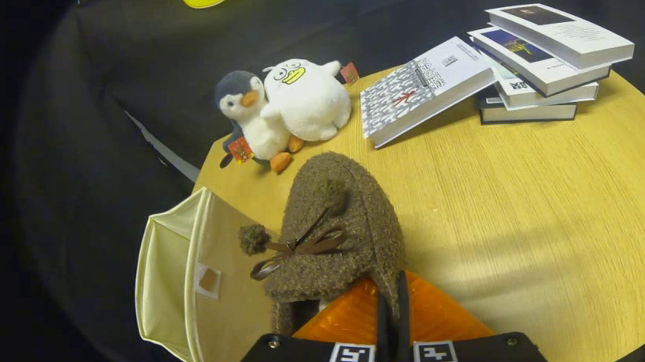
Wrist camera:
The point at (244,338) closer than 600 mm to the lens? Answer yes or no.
yes

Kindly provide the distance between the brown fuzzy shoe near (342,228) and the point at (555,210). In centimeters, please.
27.7 cm

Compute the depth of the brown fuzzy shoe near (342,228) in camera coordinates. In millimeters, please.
147 mm

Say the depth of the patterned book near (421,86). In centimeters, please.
38.6 cm

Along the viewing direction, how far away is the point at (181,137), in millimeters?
992 mm

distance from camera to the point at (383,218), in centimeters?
14.8 cm

